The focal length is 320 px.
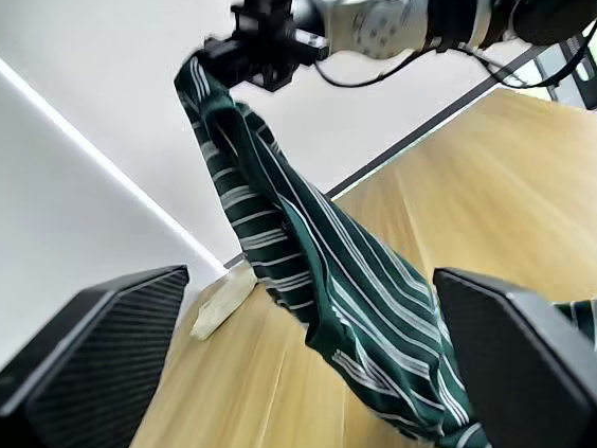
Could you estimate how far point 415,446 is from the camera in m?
0.268

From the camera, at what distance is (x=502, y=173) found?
0.496 m

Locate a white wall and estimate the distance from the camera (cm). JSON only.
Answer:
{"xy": [67, 174], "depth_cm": 85.2}

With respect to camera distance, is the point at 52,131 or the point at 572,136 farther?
the point at 52,131

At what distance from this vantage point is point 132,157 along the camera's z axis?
944 millimetres

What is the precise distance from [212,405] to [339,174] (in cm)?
65.7

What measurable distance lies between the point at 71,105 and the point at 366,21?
2.966ft

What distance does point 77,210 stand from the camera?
829mm

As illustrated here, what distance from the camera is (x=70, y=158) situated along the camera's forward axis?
34.52 inches

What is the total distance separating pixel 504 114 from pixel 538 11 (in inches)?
15.75

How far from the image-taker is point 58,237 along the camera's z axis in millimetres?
770

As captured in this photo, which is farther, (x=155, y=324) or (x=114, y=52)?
(x=114, y=52)

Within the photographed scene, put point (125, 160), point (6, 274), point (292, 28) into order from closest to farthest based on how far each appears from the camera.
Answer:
point (292, 28), point (6, 274), point (125, 160)

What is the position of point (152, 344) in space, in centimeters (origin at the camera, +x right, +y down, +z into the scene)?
(-3.6, 3.0, 7.8)

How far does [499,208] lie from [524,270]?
0.129 meters

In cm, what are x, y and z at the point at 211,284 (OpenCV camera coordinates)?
(-27.8, 19.3, 101.7)

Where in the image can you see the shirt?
(321, 279)

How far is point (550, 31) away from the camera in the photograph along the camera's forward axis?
0.304m

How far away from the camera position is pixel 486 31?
31.8cm
